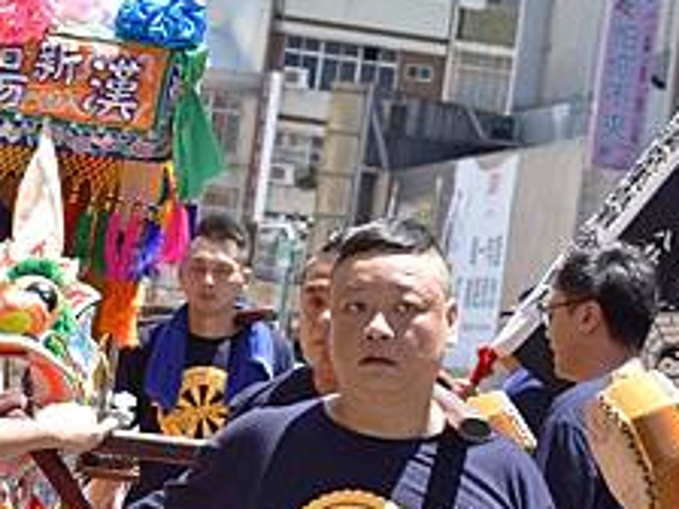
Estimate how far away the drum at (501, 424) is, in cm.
654.7
